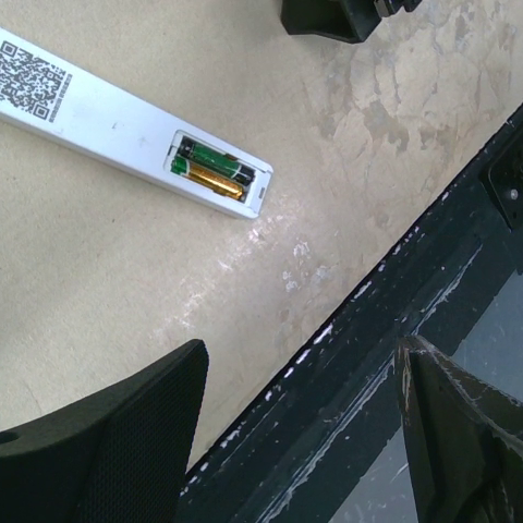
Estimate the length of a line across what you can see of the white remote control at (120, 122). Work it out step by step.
True size: about 3.6 cm
Endpoints: (102, 161), (134, 96)
Size in the image = sqrt((134 - 102)^2 + (161 - 96)^2) = 72 px
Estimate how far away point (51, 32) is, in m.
0.229
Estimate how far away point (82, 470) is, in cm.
6.9
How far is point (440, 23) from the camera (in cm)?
38.1
